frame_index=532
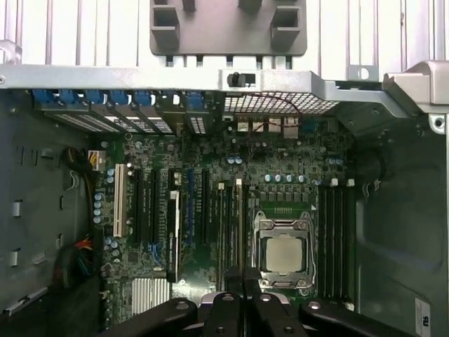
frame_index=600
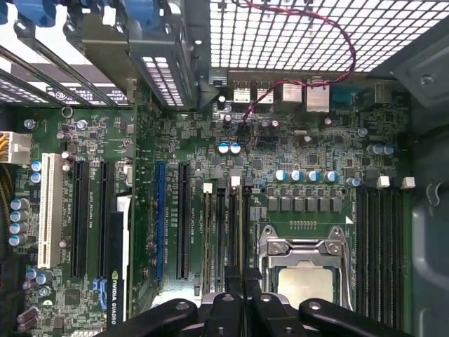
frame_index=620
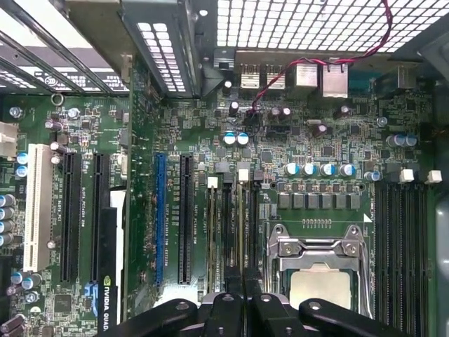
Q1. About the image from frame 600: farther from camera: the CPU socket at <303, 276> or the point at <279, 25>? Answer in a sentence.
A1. The CPU socket at <303, 276> is the more distant one.

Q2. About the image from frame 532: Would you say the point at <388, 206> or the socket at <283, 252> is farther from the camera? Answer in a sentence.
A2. The farther one is the socket at <283, 252>.

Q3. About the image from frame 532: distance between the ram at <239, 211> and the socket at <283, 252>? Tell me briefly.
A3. Roughly 7.2 cm in a straight line.

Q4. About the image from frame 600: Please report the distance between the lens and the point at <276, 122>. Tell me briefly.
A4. Around 21.6 cm.

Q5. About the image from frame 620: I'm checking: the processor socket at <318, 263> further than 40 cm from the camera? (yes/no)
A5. no

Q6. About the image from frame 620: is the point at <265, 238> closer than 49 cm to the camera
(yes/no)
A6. yes

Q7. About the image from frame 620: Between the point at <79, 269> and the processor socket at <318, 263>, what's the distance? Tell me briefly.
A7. 17.1 cm or so.

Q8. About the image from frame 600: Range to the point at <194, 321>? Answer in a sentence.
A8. It's 10.1 cm away.

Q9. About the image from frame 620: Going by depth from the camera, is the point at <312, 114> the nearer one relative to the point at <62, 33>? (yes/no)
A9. no

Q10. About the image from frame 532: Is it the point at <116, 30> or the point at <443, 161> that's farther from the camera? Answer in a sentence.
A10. That's the point at <116, 30>.

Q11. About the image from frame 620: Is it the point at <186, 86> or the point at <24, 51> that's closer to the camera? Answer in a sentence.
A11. The point at <24, 51> sits closer.

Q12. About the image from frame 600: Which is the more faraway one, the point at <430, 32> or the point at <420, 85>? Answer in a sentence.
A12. The point at <420, 85> sits farther back.

